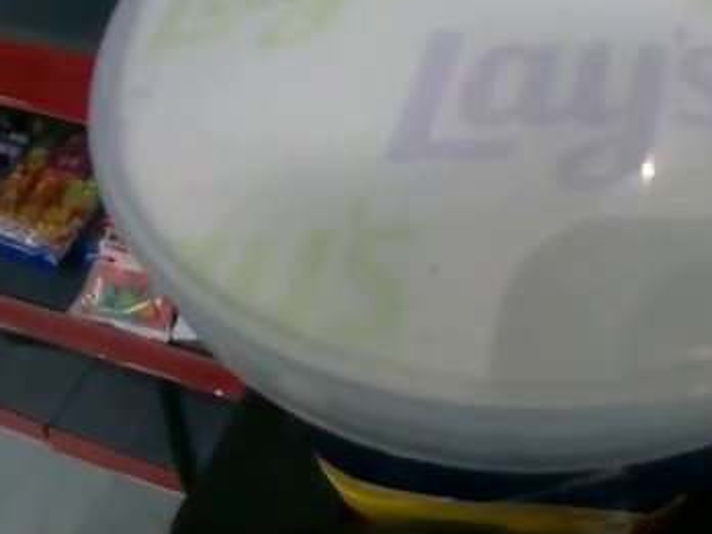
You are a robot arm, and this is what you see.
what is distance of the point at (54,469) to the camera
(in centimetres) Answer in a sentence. From the viewpoint of this photo, the point at (54,469) is 120.4 cm away.
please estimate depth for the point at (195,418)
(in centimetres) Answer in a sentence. The point at (195,418) has a depth from the camera of 113.9 cm.
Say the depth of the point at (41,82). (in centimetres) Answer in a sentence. The distance between the camera and the point at (41,82) comes out to 40.9 cm.
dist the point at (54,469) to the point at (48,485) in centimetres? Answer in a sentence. The distance separating the point at (54,469) and the point at (48,485) is roughly 2.6 cm.
